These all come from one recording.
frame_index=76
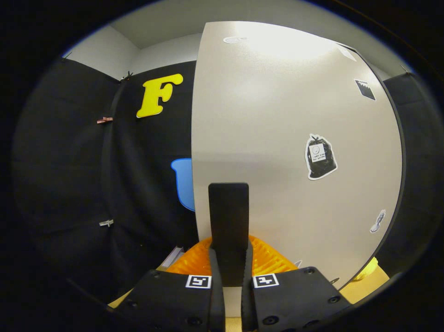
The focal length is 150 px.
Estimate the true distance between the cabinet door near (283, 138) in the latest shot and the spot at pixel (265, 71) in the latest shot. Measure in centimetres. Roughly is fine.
10 centimetres.
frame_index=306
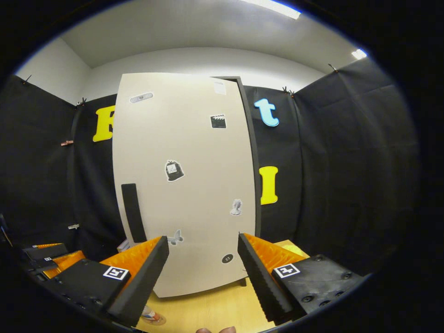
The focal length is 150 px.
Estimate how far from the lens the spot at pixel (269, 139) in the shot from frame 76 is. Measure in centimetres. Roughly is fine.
13 centimetres.
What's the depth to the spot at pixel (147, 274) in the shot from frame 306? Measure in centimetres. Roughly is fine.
7 centimetres.
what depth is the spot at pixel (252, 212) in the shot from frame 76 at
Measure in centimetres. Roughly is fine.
13 centimetres.
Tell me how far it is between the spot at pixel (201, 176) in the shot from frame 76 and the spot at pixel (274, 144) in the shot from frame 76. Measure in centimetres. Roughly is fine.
8 centimetres.
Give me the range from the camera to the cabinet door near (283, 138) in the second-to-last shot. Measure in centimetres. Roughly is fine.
13 centimetres.
